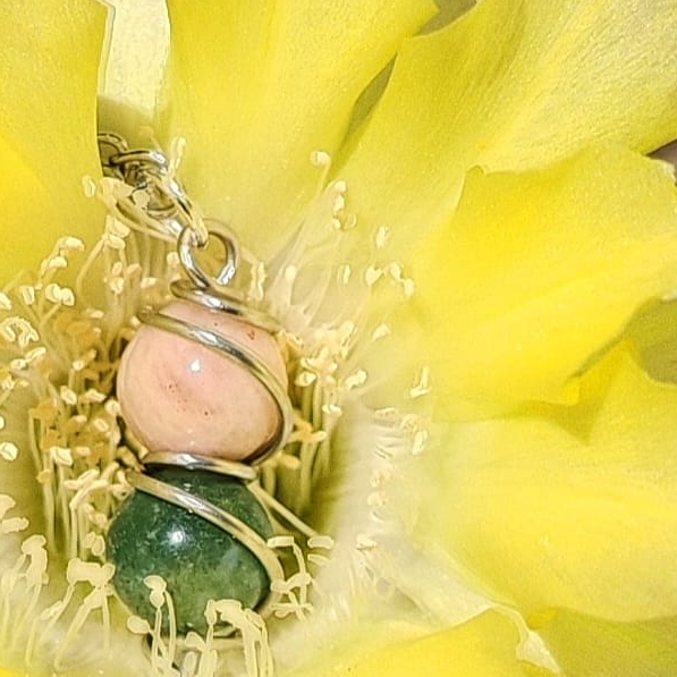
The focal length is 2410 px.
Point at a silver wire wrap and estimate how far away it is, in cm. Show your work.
Position in the image: (213, 294)
Endpoints: (158, 152), (272, 585)
Size in pixels = sqrt((272 - 158)**2 + (585 - 152)**2) = 448 px
Real size ~ 2.7 cm
Distance from the camera = focal length * real size / size in pixels = 2410 * 2.7 / 448 = 14.5 cm
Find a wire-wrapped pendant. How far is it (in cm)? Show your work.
Position in the image: (195, 423)
Endpoints: (162, 158), (200, 632)
Size in pixels = sqrt((200 - 162)**2 + (632 - 158)**2) = 476 px
Real size ~ 2.9 cm
Distance from the camera = focal length * real size / size in pixels = 2410 * 2.9 / 476 = 14.7 cm
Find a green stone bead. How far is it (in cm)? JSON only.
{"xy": [187, 550], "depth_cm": 14.7}
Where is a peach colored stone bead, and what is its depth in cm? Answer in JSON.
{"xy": [200, 387], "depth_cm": 14.1}
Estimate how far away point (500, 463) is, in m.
0.141
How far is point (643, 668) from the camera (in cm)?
13.7
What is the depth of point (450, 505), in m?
0.144
